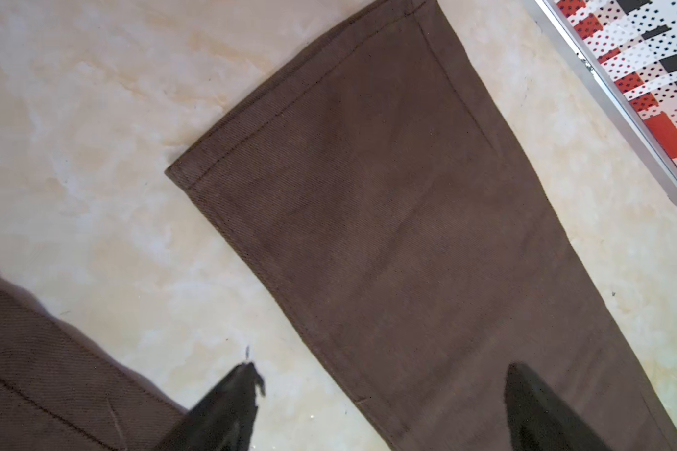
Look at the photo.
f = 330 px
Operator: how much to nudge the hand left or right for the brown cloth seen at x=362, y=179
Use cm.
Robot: 1.2 cm left
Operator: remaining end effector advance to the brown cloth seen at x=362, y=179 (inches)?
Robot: 5.8 in
